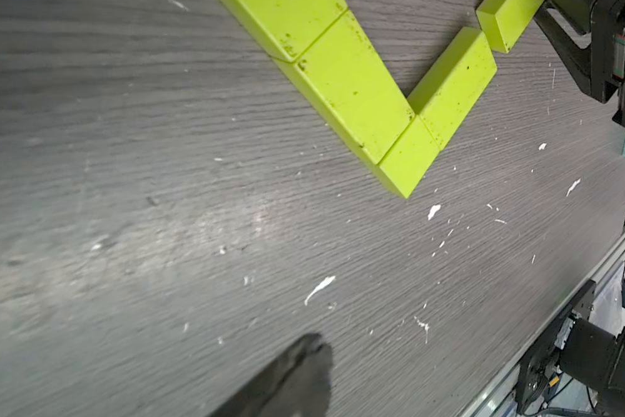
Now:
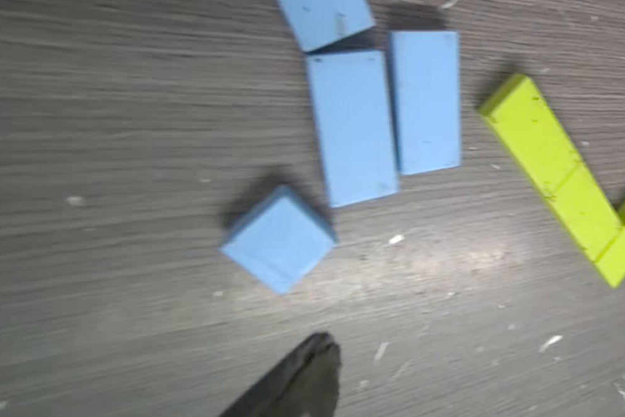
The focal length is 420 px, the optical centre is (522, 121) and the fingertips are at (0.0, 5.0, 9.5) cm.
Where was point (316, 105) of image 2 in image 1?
out of view
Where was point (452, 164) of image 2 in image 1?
out of view
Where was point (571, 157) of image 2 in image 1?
out of view
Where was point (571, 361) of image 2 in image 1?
[353, 306]
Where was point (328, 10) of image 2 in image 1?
out of view
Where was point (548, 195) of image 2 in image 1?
[291, 58]
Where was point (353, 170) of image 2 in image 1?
out of view
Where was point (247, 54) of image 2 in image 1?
out of view
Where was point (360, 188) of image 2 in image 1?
out of view
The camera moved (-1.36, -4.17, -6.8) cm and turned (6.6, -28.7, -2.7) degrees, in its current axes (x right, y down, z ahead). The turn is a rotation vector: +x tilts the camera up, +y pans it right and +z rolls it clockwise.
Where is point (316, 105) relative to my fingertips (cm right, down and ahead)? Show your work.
In image 1: out of view, so can't triangulate
Depth by eye: about 16.9 cm
Right of the camera = (x - centre x) * depth / focal length = (316 - 522) * 16.9 / 420 = -8.3 cm
Down from the camera = (y - centre y) * depth / focal length = (105 - 121) * 16.9 / 420 = -0.6 cm
Offset = (right, down, depth) - fingertips = (-8.3, -0.6, 16.9) - (0.0, 5.0, 9.5) = (-8.3, -5.6, 7.4) cm
Would the fingertips close on that exact spot? no
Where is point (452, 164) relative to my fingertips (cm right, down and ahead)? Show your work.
In image 1: out of view, so can't triangulate
Depth by eye: about 20.2 cm
Right of the camera: about -3.4 cm
Down from the camera: about 1.9 cm
Offset = (right, down, depth) - fingertips = (-3.4, 1.9, 20.2) - (0.0, 5.0, 9.5) = (-3.4, -3.1, 10.7) cm
Would the fingertips close on that exact spot? no
